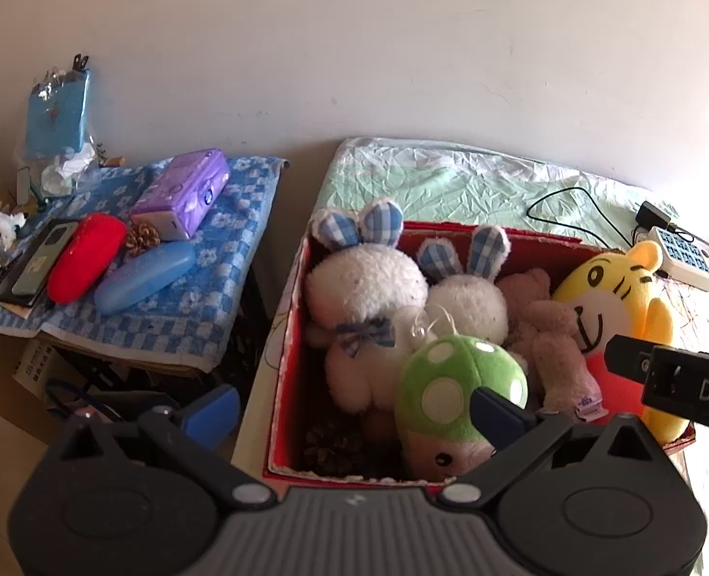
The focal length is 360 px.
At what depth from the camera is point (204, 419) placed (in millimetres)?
104

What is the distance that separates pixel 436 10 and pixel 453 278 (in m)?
0.471

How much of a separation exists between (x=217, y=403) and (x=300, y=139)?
630 mm

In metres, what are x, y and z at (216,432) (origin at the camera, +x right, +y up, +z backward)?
(-0.049, -0.050, -0.112)

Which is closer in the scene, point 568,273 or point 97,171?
point 568,273

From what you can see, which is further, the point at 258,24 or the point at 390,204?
the point at 258,24

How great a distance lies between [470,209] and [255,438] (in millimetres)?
415

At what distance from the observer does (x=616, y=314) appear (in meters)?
0.209

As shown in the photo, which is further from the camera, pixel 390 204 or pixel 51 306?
pixel 51 306

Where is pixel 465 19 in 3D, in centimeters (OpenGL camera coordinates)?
(17.6, 43.6, -43.7)

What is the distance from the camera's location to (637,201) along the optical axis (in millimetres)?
542

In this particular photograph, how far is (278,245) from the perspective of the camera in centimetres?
86.5

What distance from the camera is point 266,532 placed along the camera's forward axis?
47 mm

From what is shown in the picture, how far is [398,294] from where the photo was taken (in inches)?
8.88

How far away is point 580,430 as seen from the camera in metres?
0.079

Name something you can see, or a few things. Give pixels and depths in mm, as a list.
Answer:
- pine cone (333,451): 241 mm
- green spotted mushroom (458,386): 170 mm
- pink bear (554,338): 224 mm
- blue chequered cloth (232,271): 434 mm
- purple tissue pack (184,194): 441 mm
- yellow tiger (603,290): 224 mm

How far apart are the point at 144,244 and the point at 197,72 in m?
0.365

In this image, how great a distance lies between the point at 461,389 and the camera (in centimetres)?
16.9
